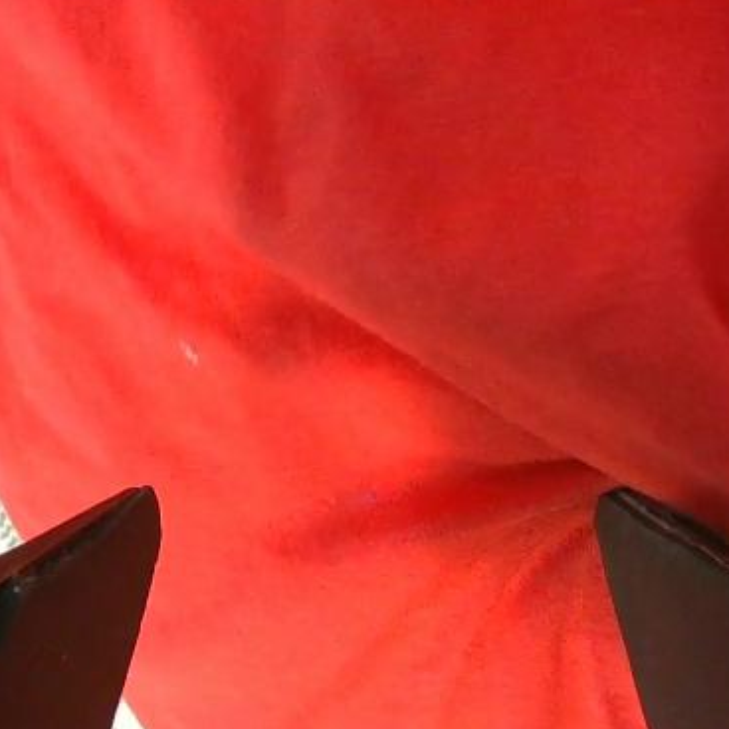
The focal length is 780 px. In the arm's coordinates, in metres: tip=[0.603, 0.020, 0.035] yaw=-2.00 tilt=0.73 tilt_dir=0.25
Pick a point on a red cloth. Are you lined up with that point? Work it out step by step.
Red cloth: pixel (436, 208)
Going straight down, the gripper lands at: (413, 466)
Offset right in the picture ≈ 0.005 m
Offset up in the picture ≈ 0.052 m
Picture right, in the arm's axes = (cos(yaw), sin(yaw)) = (cos(-2.00), sin(-2.00)) = (-0.416, -0.909)
Picture up, in the arm's axes = (-sin(yaw), cos(yaw)) = (0.909, -0.416)
Move = offset right × picture right + offset up × picture up = 0.005 × (-0.416, -0.909) + 0.052 × (0.909, -0.416) = (0.045, -0.026) m
Target = tip + move = (0.603, 0.020) + (0.045, -0.026) = (0.648, -0.006) m
Length of the move = √(0.045² + (-0.026)²) = 0.052 m
Lined up (within 0.02 m)? 0.052 ≥ 0.02, so no
